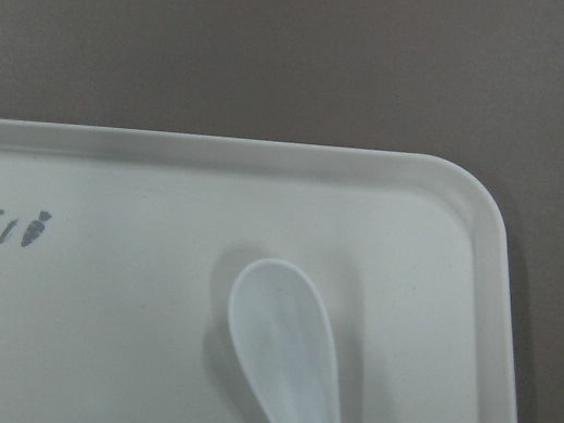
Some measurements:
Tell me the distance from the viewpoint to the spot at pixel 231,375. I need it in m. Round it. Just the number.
0.19
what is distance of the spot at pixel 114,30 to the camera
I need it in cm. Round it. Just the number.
26
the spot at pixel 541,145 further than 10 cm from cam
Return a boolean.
True
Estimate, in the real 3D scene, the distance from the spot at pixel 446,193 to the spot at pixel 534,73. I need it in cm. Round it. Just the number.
8
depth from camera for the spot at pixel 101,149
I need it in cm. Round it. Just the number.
23
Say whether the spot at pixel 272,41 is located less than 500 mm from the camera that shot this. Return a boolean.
True
